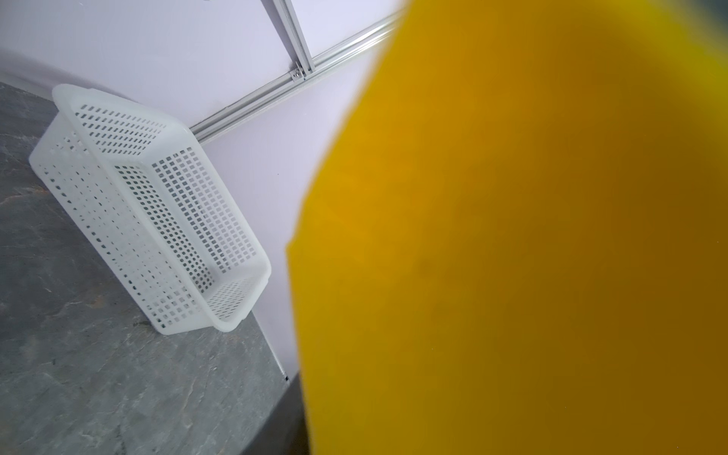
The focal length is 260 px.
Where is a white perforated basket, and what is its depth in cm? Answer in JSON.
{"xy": [122, 206], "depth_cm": 31.5}
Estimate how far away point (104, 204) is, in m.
0.32
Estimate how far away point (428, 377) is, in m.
0.06
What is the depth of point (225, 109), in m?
0.67
